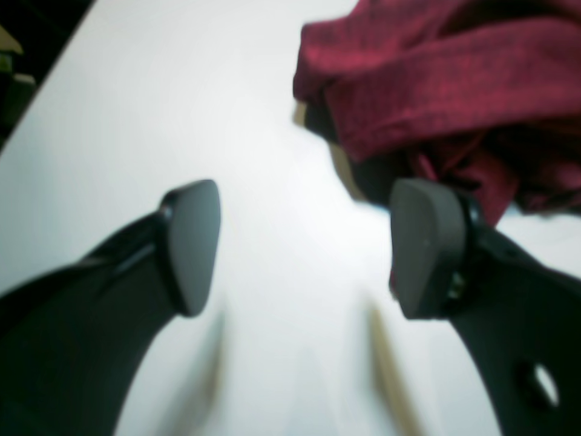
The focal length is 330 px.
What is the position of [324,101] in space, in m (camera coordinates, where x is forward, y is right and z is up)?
(0.183, 0.019, 0.065)

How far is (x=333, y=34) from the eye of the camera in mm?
167

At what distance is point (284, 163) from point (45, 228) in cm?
15.0

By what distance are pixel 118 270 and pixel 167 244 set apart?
0.013 m

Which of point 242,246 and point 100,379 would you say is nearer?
point 100,379

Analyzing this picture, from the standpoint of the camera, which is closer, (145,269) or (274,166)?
(145,269)

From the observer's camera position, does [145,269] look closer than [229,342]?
Yes

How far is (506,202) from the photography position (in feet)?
0.486

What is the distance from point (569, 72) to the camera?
12.2 cm

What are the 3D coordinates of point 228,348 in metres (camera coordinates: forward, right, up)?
(0.161, -0.030, -0.063)

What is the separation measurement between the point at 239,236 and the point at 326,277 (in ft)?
0.171

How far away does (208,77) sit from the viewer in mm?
224

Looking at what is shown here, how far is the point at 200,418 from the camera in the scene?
0.153m

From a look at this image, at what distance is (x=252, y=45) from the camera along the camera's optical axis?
226 mm

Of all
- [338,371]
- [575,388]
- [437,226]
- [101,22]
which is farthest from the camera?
[101,22]

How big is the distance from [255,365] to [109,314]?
103 mm

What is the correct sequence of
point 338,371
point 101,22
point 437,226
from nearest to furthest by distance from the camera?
point 437,226
point 338,371
point 101,22

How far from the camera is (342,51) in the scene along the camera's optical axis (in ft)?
0.535

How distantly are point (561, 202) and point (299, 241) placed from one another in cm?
12.9

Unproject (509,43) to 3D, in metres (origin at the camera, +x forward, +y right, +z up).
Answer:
(0.124, 0.086, 0.068)

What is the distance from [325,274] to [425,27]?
12.1cm

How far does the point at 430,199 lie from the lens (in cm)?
7.8

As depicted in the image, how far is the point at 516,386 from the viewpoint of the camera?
0.065 m
